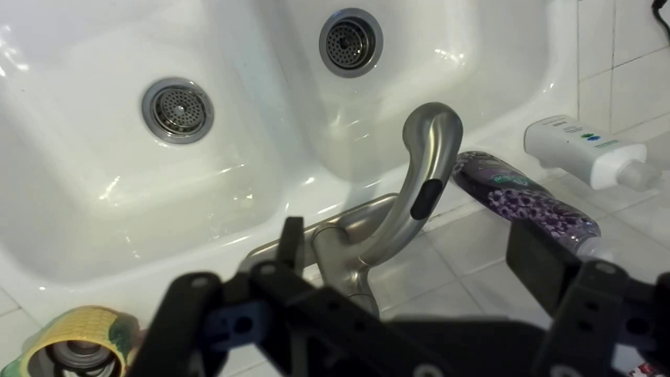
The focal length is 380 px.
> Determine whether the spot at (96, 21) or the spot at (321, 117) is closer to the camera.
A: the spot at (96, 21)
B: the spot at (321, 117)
A: the spot at (96, 21)
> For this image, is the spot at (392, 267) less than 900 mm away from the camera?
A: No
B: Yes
B: Yes
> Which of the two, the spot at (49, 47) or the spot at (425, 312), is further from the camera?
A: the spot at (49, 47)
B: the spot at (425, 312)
A: the spot at (49, 47)
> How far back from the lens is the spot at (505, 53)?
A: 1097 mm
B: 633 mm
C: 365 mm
B: 633 mm
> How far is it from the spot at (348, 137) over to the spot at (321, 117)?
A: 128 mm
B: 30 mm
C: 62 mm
C: 62 mm
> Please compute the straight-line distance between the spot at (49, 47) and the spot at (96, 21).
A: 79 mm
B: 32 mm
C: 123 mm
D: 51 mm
A: 79 mm
